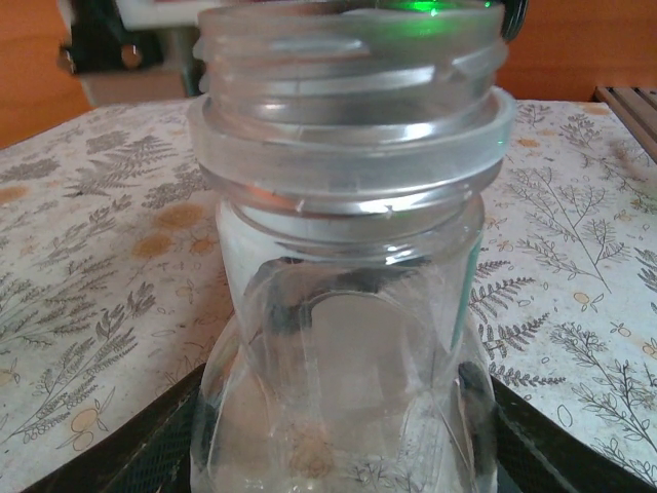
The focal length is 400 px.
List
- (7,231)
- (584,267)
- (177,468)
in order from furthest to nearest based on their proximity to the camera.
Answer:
(7,231)
(584,267)
(177,468)

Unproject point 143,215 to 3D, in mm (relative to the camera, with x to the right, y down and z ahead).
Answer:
(-155, -25, 332)

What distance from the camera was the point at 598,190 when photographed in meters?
0.32

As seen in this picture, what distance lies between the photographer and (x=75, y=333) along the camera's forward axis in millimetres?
227

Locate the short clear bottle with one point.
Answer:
(349, 257)

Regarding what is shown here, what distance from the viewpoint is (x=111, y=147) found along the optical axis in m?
0.47

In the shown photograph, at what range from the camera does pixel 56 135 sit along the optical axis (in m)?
0.52

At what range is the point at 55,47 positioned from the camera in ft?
1.92

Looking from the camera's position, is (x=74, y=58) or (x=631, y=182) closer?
(x=74, y=58)

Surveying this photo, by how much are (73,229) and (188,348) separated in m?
0.18

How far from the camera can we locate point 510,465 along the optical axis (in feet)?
0.22

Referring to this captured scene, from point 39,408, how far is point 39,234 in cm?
18.2

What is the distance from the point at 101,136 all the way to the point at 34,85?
0.17m

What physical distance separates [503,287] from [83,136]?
52.5 centimetres

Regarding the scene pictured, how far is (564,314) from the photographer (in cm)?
21.7

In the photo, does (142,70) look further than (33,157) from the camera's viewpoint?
No

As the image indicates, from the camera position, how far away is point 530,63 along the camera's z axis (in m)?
0.53

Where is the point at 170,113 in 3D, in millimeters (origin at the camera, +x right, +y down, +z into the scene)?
(-222, -185, 559)
